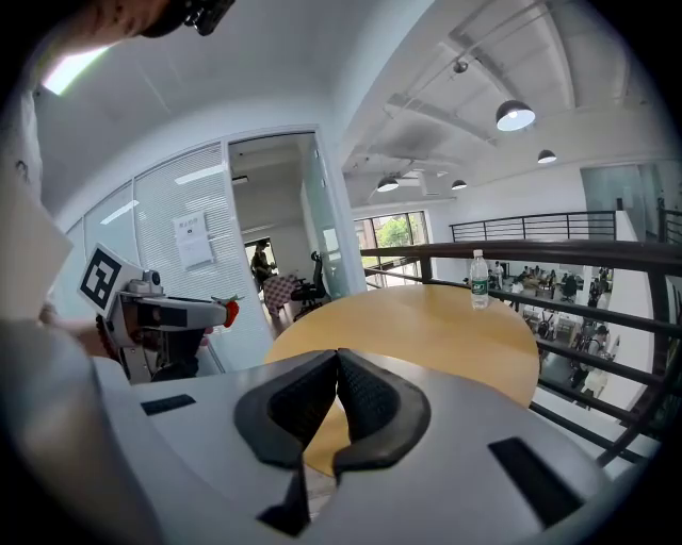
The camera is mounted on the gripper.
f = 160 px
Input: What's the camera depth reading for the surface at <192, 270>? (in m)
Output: 1.14 m.
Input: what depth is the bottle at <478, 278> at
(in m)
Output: 0.49 m.
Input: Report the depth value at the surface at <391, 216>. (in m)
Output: 5.67 m.
